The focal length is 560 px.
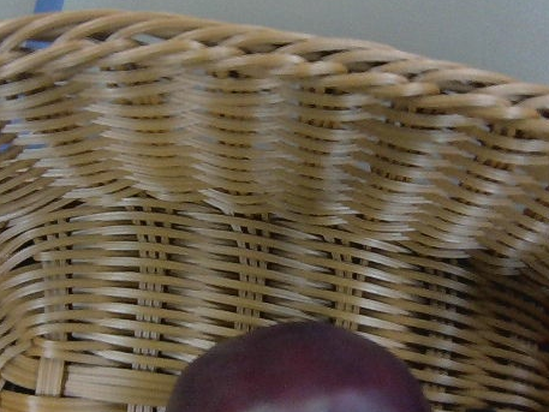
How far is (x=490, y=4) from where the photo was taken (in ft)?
0.734

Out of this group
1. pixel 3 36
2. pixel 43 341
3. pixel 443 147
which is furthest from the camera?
pixel 43 341

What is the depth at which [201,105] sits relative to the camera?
160mm

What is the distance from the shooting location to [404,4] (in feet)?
0.723

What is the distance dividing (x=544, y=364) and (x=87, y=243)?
0.168 m

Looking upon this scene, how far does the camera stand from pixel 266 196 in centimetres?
19.1

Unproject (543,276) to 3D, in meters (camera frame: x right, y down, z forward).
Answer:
(0.095, 0.025, 0.201)

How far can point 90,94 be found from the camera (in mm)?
154

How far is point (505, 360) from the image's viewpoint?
0.666 ft

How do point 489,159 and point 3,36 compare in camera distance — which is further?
point 489,159

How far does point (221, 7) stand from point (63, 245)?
0.106 metres

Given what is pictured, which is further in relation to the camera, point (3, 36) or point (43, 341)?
point (43, 341)

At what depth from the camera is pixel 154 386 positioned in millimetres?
186

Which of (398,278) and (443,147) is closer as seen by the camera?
(443,147)

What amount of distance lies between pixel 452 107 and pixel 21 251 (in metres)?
0.146

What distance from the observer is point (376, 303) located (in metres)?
0.197

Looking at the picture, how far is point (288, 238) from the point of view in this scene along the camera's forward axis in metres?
0.200

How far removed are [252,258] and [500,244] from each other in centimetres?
8.5

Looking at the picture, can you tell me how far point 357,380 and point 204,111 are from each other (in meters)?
0.085

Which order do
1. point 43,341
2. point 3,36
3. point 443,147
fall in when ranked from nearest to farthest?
point 3,36 < point 443,147 < point 43,341

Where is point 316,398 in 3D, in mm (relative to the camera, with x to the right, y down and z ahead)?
(9, 43, 126)

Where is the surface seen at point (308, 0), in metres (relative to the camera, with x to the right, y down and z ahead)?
(0.013, -0.078, 0.217)

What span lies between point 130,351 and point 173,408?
0.172ft
